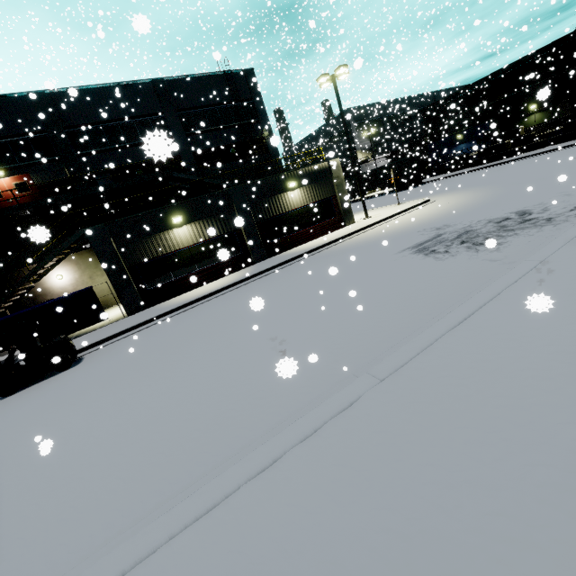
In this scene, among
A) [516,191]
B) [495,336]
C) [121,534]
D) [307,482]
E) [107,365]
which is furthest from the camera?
[516,191]

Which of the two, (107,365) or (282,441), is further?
(107,365)

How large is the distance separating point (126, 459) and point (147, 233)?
1364 centimetres

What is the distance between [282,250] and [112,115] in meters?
16.3

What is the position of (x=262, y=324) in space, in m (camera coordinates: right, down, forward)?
(-0.79, 1.12, 8.85)

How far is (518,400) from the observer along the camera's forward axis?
3270 mm

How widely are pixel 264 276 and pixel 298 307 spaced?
21.3 feet

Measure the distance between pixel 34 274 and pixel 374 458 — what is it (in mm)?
17435

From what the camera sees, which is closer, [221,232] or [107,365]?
[107,365]

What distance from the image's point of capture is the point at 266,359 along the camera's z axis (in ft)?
21.9

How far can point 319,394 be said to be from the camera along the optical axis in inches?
193

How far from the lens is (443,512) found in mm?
2482

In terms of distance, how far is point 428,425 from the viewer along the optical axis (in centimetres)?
333

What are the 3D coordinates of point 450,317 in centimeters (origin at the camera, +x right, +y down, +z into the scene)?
(298, 54, 529)

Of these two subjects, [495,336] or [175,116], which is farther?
[175,116]

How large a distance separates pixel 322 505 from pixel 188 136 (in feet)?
88.8

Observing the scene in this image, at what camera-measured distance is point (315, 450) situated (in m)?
3.51

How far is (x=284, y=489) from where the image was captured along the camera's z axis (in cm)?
316

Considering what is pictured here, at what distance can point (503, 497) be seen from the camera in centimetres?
245

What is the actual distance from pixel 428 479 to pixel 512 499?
2.11ft

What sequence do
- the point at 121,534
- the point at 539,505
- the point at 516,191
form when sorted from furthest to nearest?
the point at 516,191 → the point at 121,534 → the point at 539,505

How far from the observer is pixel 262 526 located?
9.39ft

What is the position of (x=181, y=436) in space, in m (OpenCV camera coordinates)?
(-1.86, 2.58, 5.02)
